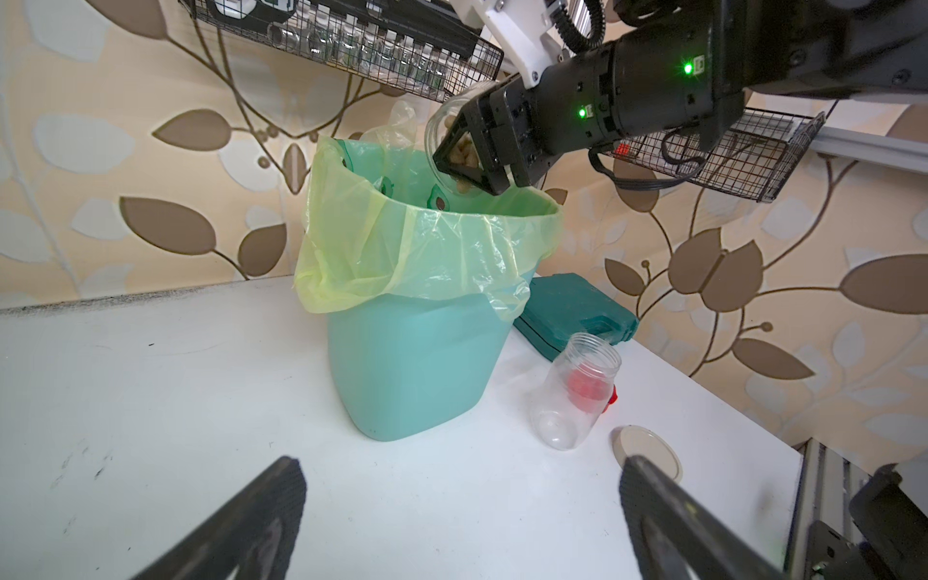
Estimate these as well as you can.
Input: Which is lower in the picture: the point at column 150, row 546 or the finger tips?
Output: The point at column 150, row 546 is lower in the picture.
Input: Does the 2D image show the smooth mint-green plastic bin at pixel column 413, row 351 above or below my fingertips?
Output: In the 2D image, the smooth mint-green plastic bin at pixel column 413, row 351 is above the fingertips.
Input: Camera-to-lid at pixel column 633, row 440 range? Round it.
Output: It's roughly 43 centimetres from the lens.
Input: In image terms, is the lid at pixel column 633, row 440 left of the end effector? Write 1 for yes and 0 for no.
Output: 0
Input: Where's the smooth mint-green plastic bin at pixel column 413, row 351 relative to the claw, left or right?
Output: Left!
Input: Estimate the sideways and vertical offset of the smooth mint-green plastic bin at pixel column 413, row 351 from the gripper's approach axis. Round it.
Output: It's 4 centimetres left and 9 centimetres down in the gripper's frame.
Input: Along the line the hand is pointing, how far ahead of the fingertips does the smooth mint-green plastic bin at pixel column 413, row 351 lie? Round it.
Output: Still 17 centimetres.
